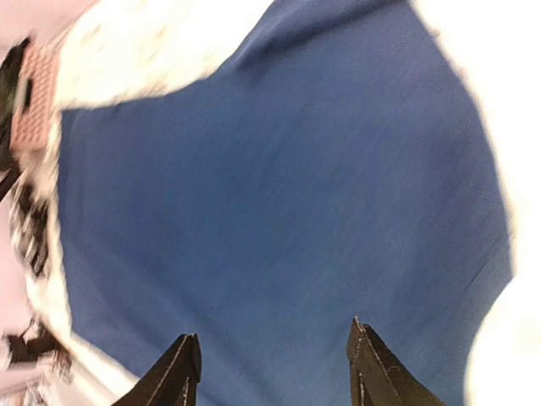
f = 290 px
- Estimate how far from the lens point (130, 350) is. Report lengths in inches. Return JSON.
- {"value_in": 14.0}
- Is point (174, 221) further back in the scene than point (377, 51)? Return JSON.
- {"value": true}
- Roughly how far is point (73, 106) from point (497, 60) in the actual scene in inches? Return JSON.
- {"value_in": 22.2}
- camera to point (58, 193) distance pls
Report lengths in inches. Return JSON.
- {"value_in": 17.5}
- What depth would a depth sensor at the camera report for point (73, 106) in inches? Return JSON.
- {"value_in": 16.1}
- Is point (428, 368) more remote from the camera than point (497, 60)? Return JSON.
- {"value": true}
